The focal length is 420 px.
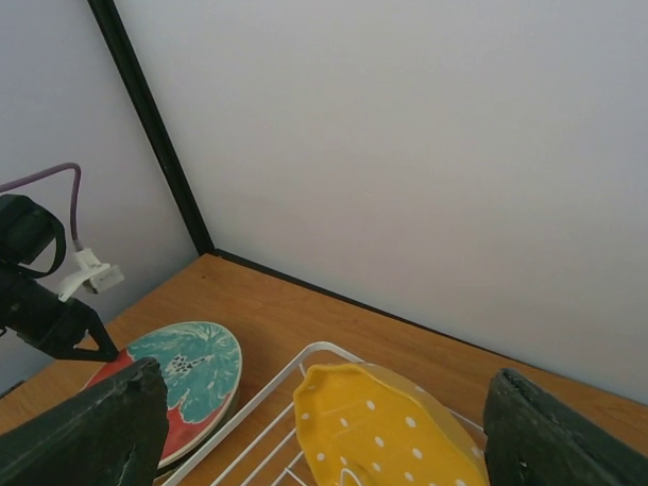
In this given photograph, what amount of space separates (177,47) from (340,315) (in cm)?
46.4

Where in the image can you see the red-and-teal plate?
(187, 373)

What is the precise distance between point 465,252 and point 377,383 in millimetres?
234

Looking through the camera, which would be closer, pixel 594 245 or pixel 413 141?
pixel 594 245

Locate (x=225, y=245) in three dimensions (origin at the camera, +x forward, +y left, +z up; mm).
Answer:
(865, 204, -4)

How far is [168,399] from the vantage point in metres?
0.501

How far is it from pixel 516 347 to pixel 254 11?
504 mm

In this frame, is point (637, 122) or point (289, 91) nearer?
point (637, 122)

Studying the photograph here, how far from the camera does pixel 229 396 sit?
46.3 centimetres

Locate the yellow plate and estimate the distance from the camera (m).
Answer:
[388,433], 0.307 m

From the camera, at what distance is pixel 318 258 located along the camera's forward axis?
67.1cm

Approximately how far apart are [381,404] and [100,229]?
0.648 meters

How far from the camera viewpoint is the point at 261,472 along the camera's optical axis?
1.461 ft

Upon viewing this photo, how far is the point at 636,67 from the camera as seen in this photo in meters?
0.286

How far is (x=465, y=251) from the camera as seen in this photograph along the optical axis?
0.472 m

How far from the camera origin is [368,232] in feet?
1.835

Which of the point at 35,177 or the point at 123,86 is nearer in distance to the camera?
the point at 35,177

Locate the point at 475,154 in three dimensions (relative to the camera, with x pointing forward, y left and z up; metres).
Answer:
(0.400, -0.146, 0.085)

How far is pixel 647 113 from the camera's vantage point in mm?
297
